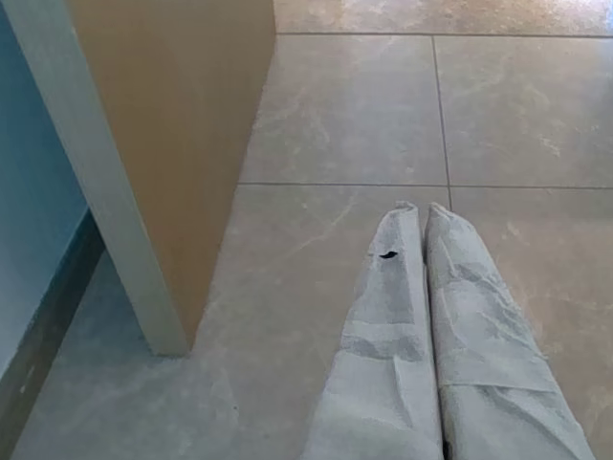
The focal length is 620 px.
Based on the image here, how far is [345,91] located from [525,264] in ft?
2.040

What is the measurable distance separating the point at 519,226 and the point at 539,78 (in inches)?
20.58

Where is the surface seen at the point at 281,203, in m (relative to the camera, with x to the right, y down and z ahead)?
(-0.043, -0.047, 1.152)

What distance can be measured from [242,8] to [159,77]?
528mm

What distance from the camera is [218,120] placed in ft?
3.465

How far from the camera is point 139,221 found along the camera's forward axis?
28.61 inches

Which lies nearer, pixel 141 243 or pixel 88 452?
pixel 141 243

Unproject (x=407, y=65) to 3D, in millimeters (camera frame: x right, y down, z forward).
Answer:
(244, -391, 1495)

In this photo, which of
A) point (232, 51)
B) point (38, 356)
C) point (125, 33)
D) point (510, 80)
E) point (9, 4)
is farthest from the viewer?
point (510, 80)

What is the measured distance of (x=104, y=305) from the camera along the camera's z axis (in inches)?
39.21

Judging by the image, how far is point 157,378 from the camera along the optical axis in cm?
88.9

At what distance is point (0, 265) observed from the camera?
0.829m

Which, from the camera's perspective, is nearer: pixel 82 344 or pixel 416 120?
pixel 82 344

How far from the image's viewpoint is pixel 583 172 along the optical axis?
1.164 meters

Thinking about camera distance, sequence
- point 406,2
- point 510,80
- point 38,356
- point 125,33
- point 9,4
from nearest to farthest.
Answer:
1. point 9,4
2. point 125,33
3. point 38,356
4. point 510,80
5. point 406,2

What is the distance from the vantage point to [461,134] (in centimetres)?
127.8

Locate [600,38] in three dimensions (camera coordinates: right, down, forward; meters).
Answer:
(0.746, -0.486, 1.545)

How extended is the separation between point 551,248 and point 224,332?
555 millimetres

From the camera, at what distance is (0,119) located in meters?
0.830

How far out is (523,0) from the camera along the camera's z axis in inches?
68.23

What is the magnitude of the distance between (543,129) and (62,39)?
99.1 centimetres

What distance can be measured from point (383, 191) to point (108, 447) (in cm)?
62.9

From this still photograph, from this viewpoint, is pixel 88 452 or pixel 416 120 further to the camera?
pixel 416 120
